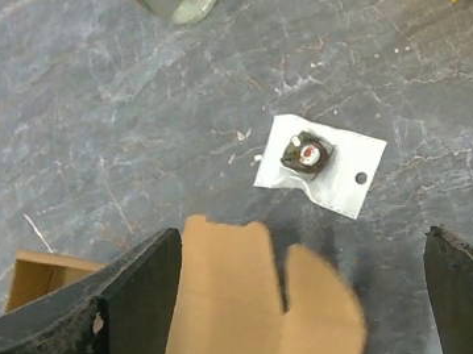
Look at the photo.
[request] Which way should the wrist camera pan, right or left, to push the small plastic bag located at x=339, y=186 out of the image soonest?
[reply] left
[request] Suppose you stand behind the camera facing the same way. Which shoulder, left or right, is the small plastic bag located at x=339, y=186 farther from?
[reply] left
